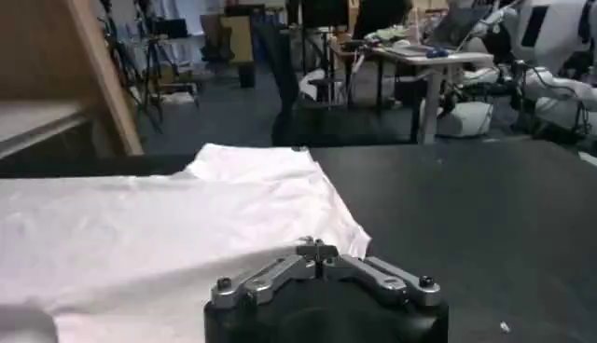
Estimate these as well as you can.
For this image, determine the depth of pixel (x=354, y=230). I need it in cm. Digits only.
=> 31.9
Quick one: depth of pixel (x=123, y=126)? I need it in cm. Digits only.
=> 104.3
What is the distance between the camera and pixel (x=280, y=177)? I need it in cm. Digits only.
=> 42.7
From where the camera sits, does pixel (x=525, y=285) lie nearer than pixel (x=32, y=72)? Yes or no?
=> Yes.
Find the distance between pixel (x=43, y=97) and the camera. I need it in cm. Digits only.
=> 129.2
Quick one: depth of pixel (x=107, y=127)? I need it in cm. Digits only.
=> 117.4
